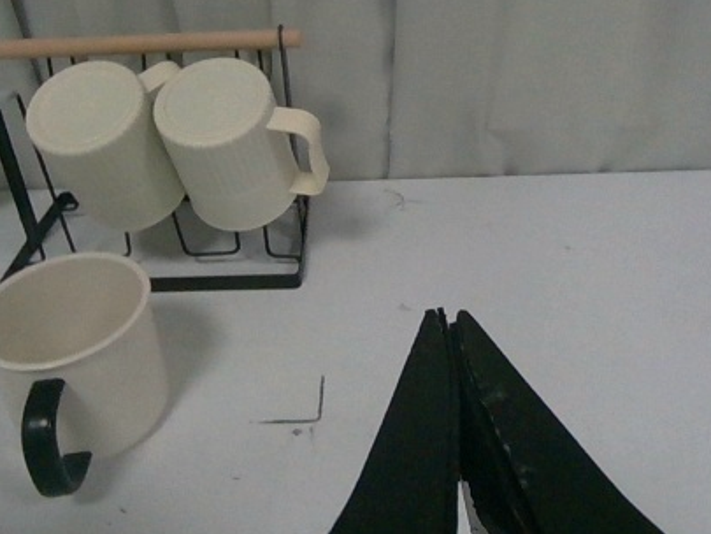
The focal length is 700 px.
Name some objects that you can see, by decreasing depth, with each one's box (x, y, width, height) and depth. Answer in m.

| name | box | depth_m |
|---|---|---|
| white mug | [153, 58, 175, 172] | 0.427 |
| white mug | [26, 61, 158, 171] | 0.426 |

